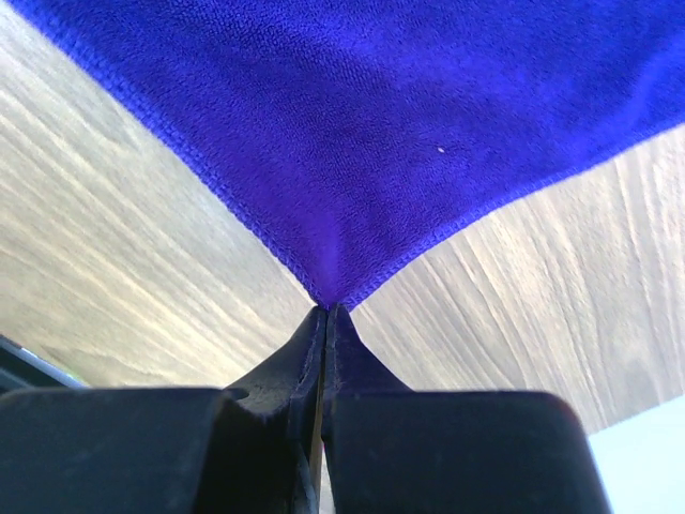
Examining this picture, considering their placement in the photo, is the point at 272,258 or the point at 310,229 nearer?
the point at 310,229

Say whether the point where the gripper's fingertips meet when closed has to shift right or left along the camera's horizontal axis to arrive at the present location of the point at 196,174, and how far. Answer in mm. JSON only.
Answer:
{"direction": "left", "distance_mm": 49}

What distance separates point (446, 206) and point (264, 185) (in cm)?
7.5

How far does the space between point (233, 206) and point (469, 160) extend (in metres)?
0.10

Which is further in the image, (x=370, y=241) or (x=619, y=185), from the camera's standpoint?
(x=619, y=185)

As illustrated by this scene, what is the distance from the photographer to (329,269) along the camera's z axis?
16.3 cm

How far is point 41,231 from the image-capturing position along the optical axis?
168mm

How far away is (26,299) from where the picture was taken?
0.605 feet

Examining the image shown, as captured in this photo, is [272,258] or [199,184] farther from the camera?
[272,258]

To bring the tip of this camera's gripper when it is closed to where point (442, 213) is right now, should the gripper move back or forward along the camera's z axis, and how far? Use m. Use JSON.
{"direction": "forward", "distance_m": 0.028}

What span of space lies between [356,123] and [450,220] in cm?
5.6

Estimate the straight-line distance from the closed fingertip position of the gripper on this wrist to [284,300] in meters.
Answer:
0.06

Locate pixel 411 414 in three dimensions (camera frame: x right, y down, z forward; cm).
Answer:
(0.5, 1.2, 3.3)

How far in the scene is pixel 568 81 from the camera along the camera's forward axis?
16.0 centimetres

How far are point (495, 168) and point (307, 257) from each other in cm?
8.6

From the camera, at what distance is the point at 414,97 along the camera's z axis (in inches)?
6.21

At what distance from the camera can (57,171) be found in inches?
6.16

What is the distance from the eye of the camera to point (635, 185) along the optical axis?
19.7cm

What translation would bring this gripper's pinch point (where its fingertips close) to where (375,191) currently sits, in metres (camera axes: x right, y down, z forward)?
(0.017, -0.047, 0.019)

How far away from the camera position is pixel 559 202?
196 mm

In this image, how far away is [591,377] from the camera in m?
0.28

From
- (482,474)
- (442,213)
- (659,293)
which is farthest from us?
(659,293)

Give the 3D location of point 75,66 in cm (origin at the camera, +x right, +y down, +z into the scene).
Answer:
(-8.9, -6.4, 13.9)

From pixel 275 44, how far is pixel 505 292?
0.535 ft

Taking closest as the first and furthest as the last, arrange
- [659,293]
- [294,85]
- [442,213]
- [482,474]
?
[482,474] → [294,85] → [442,213] → [659,293]

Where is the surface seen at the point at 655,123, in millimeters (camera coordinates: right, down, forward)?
(127, -56, 170)

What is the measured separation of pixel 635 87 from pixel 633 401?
0.24 meters
